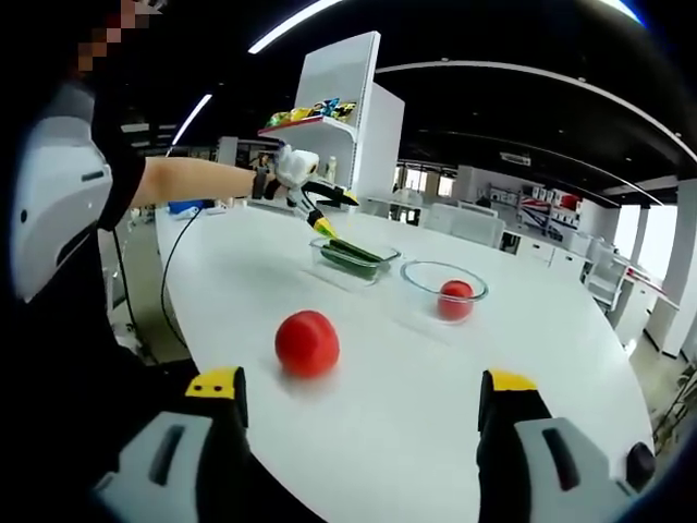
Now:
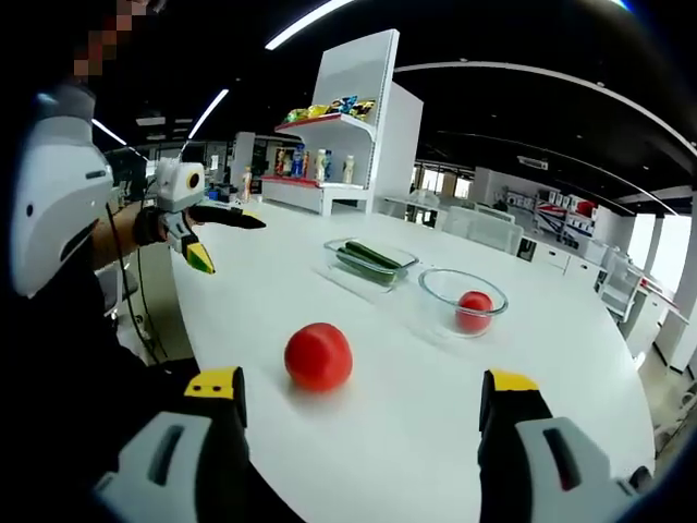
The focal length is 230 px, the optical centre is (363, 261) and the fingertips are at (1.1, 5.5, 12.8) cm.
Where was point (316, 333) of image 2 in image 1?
[304, 320]
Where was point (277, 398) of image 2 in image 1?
[268, 383]
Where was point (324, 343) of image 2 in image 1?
[312, 329]
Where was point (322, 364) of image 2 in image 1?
[311, 349]
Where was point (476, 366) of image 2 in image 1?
[461, 352]
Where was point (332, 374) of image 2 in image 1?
[320, 358]
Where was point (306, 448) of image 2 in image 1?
[298, 429]
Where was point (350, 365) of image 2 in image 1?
[337, 350]
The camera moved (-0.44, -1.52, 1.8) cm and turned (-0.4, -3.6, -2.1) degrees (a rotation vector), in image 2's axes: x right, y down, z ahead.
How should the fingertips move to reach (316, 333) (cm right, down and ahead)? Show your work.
Match in image 1: (304, 320)
Lens distortion: too large to triangulate
Estimated depth ≈ 22.1 cm
Right of the camera ≈ -4.8 cm
Down from the camera ≈ 7.3 cm
From the fingertips = (right, down, depth) − fingertips = (-4.8, 7.3, 22.1) − (1.1, 5.5, 12.8) = (-5.9, 1.8, 9.3) cm
Would closing now pinch that exact spot? no
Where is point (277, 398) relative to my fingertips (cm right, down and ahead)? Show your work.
Match in image 1: (268, 383)
Lens distortion: too large to triangulate
Estimated depth ≈ 20.3 cm
Right of the camera ≈ -9.3 cm
Down from the camera ≈ 14.7 cm
From the fingertips = (right, down, depth) − fingertips = (-9.3, 14.7, 20.3) − (1.1, 5.5, 12.8) = (-10.4, 9.2, 7.5) cm
Would closing now pinch that exact spot? no
